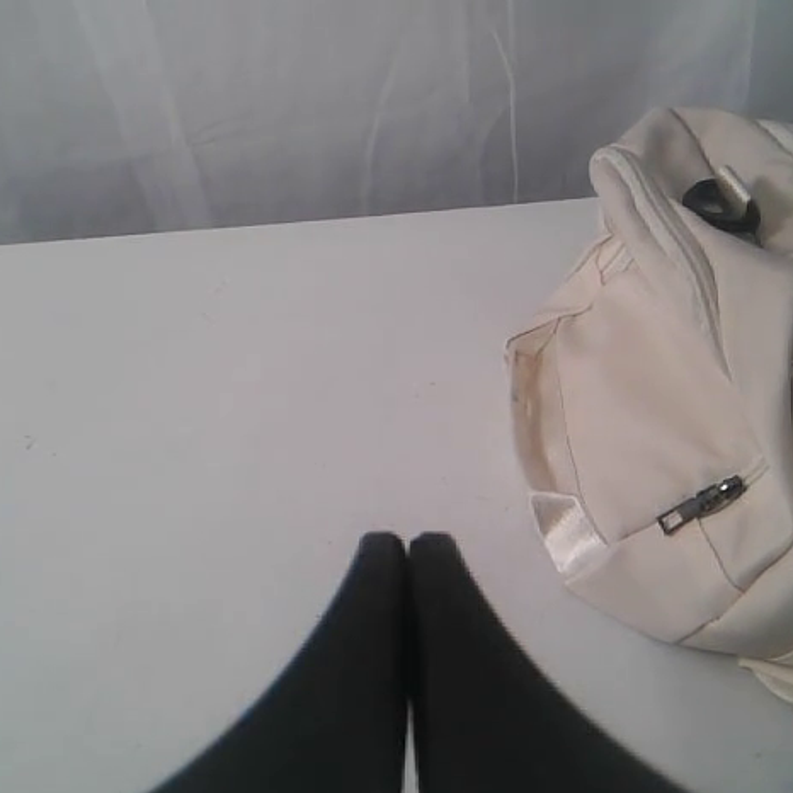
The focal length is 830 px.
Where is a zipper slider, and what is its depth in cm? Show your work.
Location: (724, 492)
Endpoints: (660, 525), (744, 483)
Size in the image = √((744 − 660)² + (525 − 483)²) = 94 px
Real size ≈ 4.1 cm
Distance = focal length × real size / size in the image = 830 × 4.1 / 94 = 36.2 cm
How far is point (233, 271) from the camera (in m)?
0.733
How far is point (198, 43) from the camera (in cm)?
77.0
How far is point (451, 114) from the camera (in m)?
0.806
